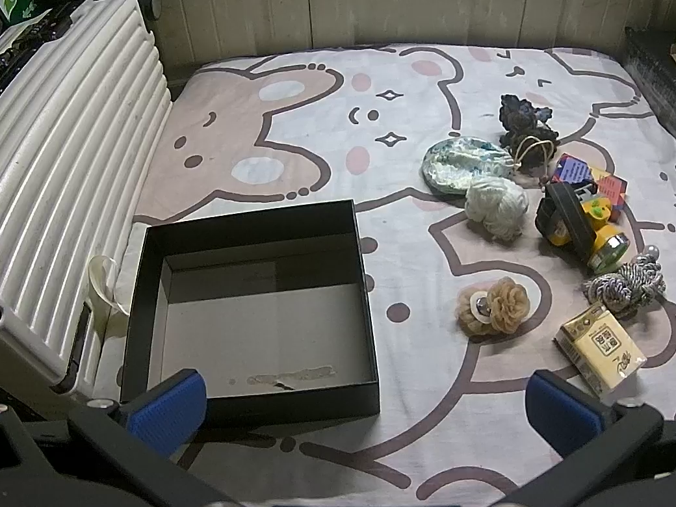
Is a small cleared corner of the counter enough for the black box at (x=256, y=301) if it's enough for the white yarn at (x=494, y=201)? -> no
Would a photo of the black box at (x=256, y=301) taken from the same distance as one of the white yarn show it smaller? -> no
